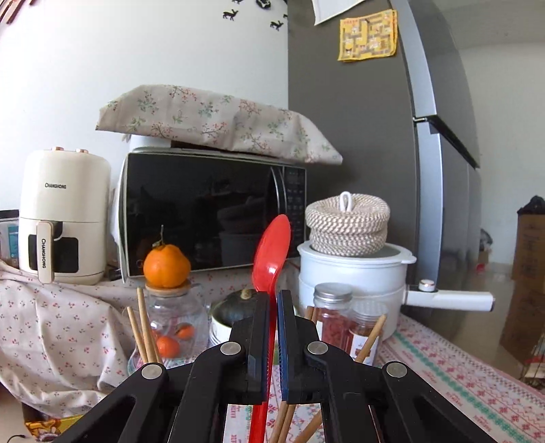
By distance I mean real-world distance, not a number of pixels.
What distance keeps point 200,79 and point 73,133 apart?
1.660 ft

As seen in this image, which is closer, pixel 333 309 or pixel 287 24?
pixel 333 309

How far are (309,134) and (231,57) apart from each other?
575mm

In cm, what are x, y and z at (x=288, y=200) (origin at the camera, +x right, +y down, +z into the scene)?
(3.7, -7.3, 63.5)

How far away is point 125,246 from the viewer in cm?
42.2

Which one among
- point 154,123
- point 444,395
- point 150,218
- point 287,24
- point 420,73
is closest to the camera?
point 444,395

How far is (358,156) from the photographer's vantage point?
73.0 centimetres

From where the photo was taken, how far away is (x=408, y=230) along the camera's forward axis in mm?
607

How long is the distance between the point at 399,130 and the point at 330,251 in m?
0.443

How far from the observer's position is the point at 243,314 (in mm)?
389

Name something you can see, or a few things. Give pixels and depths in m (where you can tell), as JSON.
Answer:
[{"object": "white pot", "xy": [354, 273], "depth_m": 0.399}, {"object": "microwave", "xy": [211, 211], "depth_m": 0.530}, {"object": "air fryer", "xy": [61, 218], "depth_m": 0.376}, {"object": "red spoon", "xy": [271, 252]}]

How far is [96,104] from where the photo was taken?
0.603 metres

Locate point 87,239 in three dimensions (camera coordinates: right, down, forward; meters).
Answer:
(-0.399, 0.021, 0.430)

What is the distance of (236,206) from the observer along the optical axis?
56.6 cm

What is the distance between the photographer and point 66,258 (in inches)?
15.20

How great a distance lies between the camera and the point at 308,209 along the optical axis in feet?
1.517

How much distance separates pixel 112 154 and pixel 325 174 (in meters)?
0.715

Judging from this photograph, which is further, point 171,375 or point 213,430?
point 171,375
